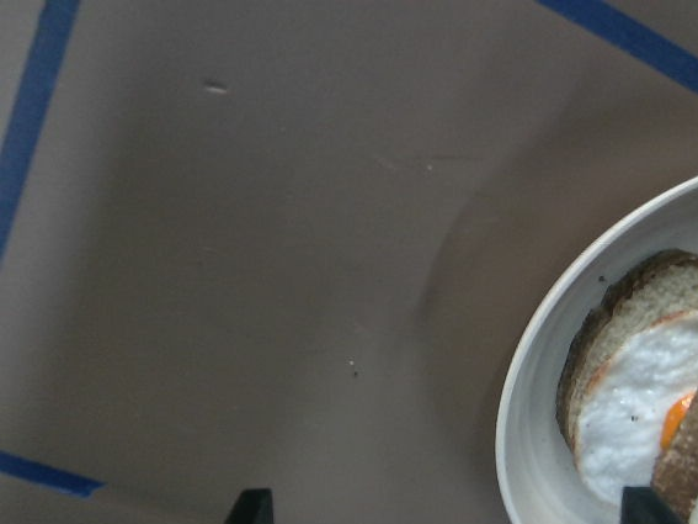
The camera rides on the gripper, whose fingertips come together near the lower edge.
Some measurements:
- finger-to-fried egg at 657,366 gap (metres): 0.101
